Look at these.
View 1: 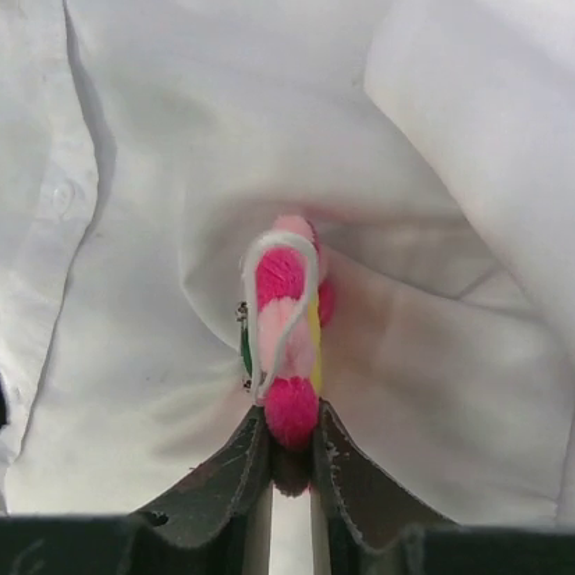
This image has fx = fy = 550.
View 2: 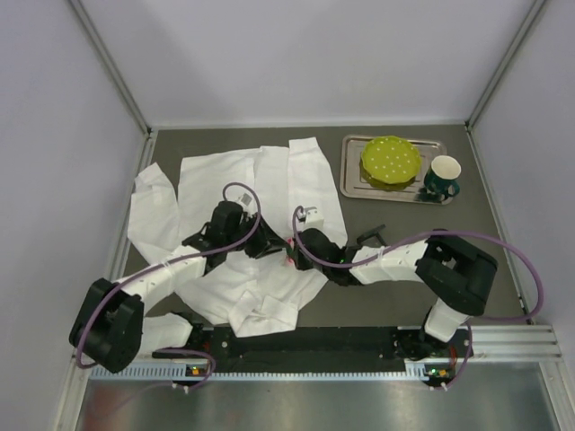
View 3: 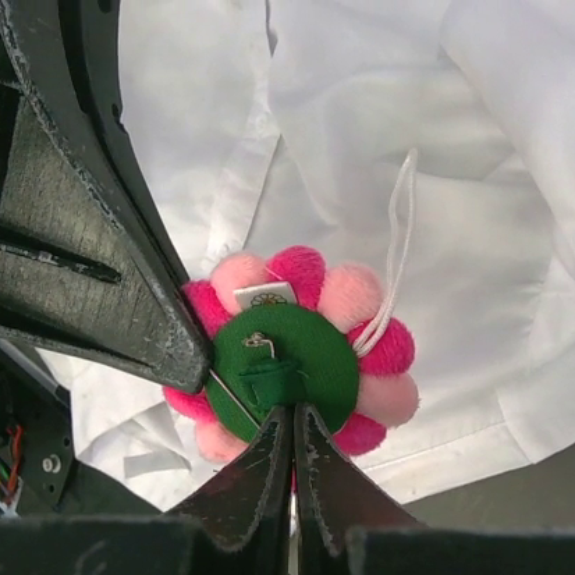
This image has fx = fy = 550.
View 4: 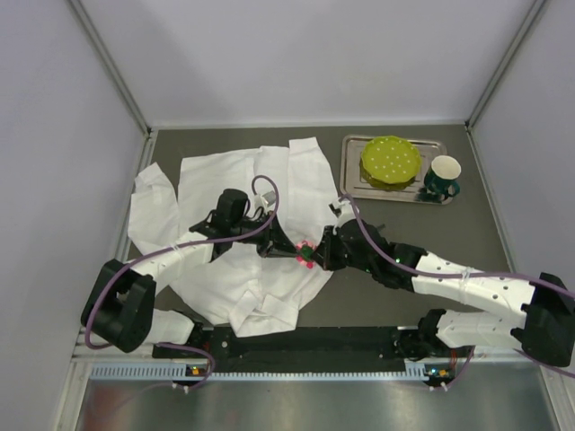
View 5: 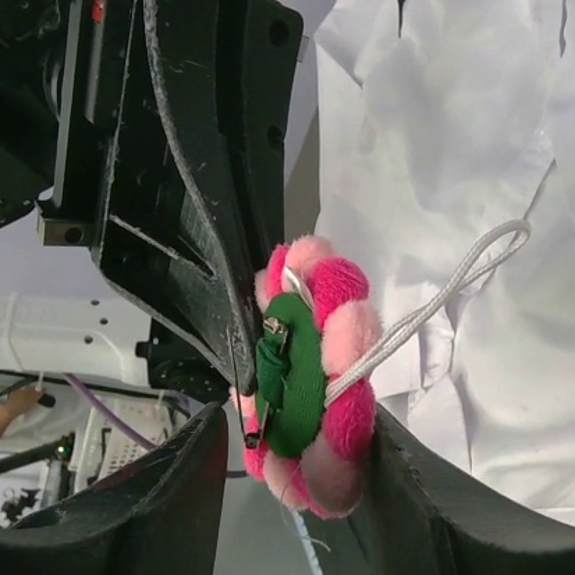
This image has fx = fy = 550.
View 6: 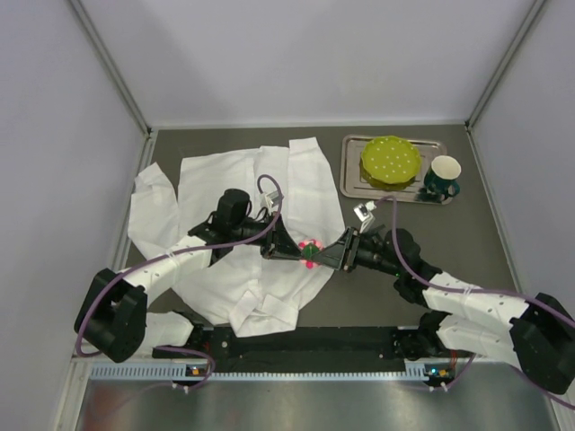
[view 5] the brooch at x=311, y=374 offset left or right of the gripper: Right by 0.5 cm.
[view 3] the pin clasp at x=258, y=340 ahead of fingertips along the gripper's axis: 1.0 cm.
